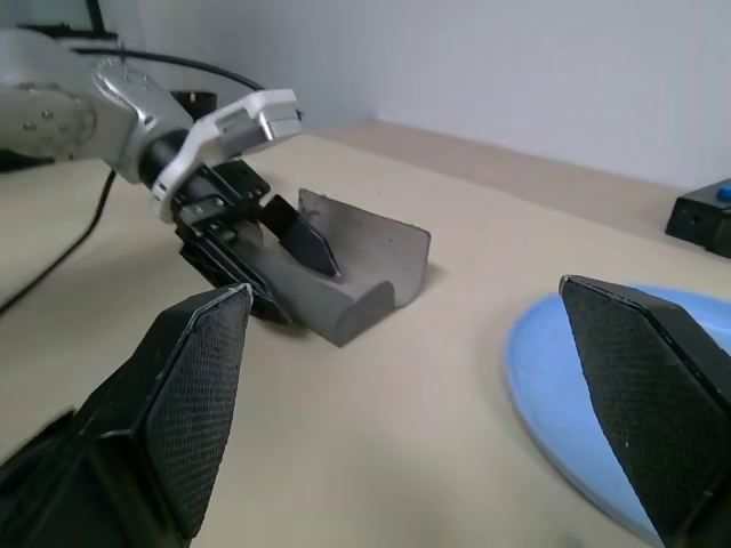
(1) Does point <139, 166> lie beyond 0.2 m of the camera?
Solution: yes
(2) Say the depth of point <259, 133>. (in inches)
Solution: The depth is 10 in.
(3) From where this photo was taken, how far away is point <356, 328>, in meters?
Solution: I'd say 0.28 m.
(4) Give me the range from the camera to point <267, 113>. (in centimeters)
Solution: I'd say 27 cm.
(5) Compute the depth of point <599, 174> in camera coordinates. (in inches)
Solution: It's about 24 in away.
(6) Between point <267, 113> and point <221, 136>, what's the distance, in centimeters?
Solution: The distance is about 3 cm.
